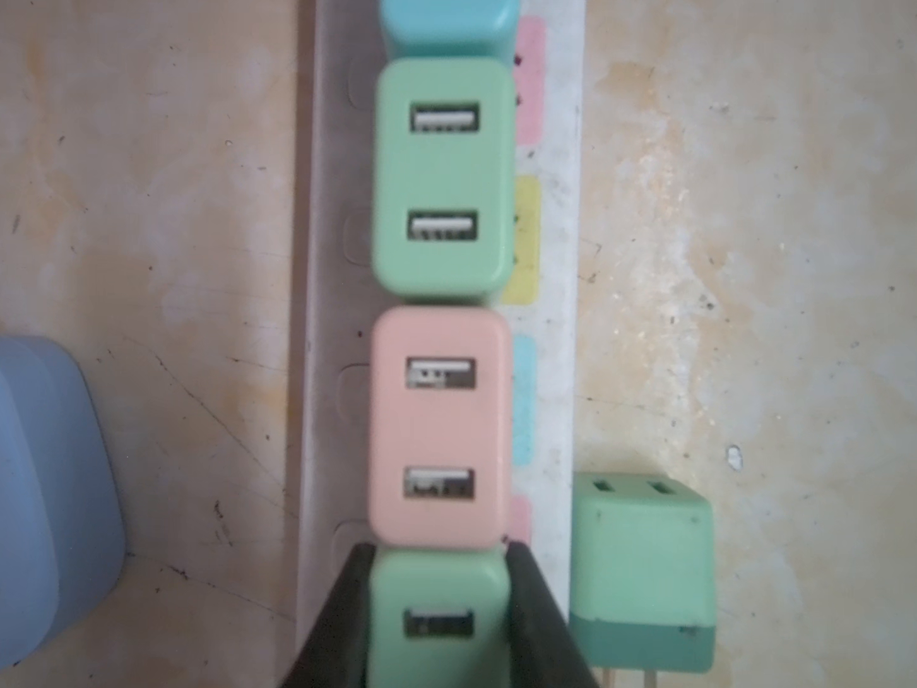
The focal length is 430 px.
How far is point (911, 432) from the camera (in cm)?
14.2
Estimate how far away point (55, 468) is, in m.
0.14
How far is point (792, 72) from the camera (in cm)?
14.5
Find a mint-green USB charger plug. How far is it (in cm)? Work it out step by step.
Pixel: (440, 594)
Endpoints: (370, 628), (508, 628)
Span in pixels = 508 − 370 = 138 px
Actual span ≈ 2.4 cm
Distance = focal length × actual span ÷ span in pixels = 430 × 2.4 ÷ 138 = 7.5 cm
